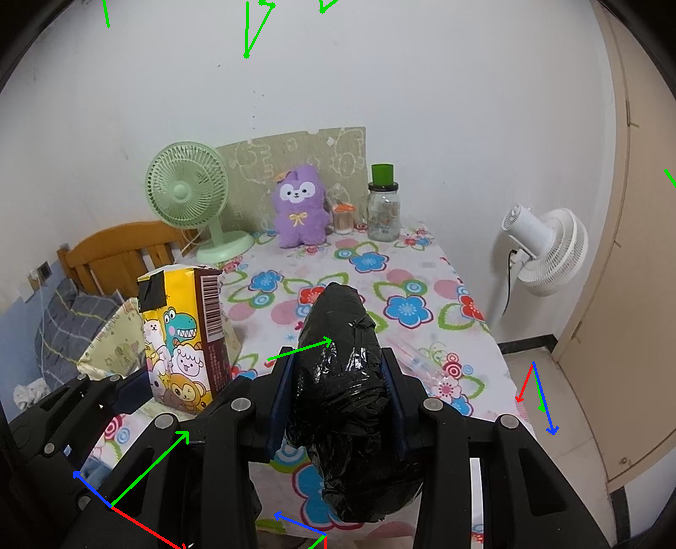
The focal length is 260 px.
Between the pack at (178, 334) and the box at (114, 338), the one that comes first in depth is the pack.
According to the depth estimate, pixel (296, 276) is 20.7 in from the camera.
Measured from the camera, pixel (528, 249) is 23.4 in away.
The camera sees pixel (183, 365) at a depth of 4.1 in.
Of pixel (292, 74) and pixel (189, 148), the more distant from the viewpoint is pixel (292, 74).
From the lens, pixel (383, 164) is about 21.2 in away.
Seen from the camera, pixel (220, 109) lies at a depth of 21.6 in.
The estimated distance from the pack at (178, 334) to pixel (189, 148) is 20.3 in.
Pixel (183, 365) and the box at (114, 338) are 12.9 in apart.
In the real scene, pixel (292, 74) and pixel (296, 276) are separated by 21.3 in, point to point.
